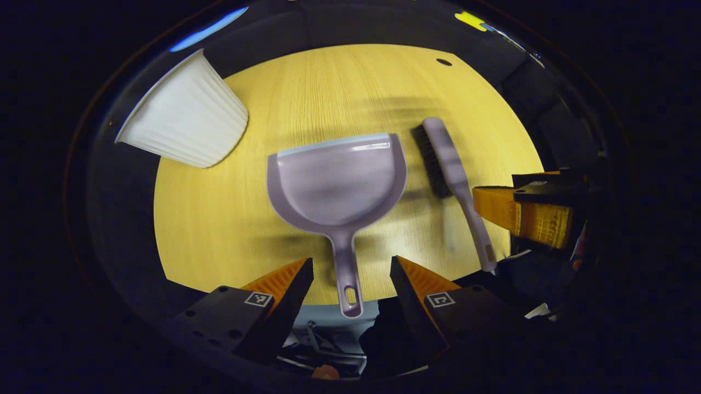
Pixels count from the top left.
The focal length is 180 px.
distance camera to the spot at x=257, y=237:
19.5 cm
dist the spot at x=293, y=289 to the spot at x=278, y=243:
11.5 cm
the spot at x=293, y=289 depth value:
9.1 cm
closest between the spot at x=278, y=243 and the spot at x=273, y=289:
the spot at x=273, y=289
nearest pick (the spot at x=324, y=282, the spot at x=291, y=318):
the spot at x=291, y=318
